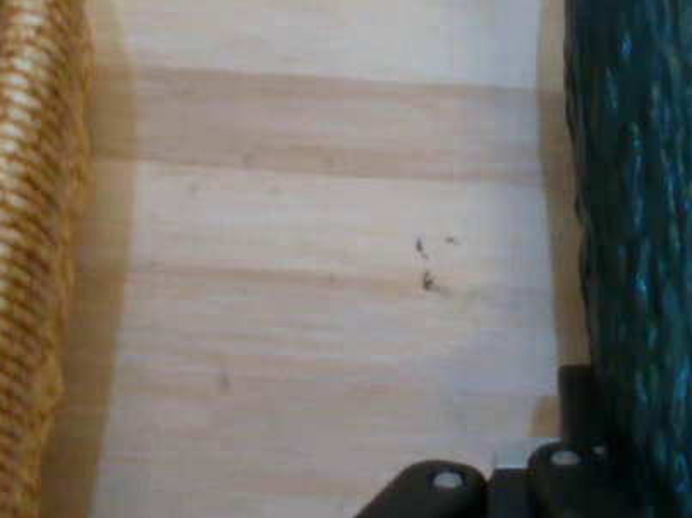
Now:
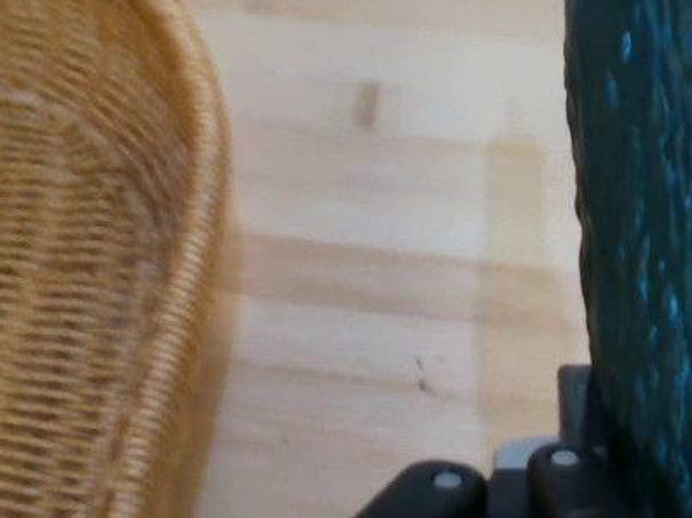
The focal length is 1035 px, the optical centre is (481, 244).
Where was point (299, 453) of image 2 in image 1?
[247, 397]
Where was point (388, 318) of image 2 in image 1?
[367, 184]
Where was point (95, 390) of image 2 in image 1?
out of view
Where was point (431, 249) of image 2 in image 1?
[424, 76]
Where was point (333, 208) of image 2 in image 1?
[270, 22]
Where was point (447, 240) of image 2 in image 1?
[446, 62]
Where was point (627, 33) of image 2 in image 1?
moved
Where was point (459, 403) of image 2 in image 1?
[484, 307]
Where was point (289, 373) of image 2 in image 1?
[222, 275]
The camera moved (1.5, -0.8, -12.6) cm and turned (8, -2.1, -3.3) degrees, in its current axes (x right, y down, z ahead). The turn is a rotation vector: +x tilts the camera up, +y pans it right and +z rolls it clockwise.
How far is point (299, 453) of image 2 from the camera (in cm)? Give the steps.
Same point in image 1: (247, 397)
Lens distortion: small
With the camera's turn undone = (247, 397) rotated by (-8, 2.1, 3.3) degrees = (267, 534)
Parallax in y = 534 − 453 = 81 px
Pixels from centre = 534 − 244 = 290 px
Depth = (focal length × move down − pixels from centre × move ahead) ÷ parallax = (1035 × (-0.8) − 290 × (-12.6)) ÷ 81 = (-828 − (-3654)) ÷ 81 = 2826 ÷ 81 = 34.9 cm
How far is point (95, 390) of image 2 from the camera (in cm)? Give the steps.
Same point in image 1: out of view, so can't triangulate
Estimated depth ≈ 35.5 cm
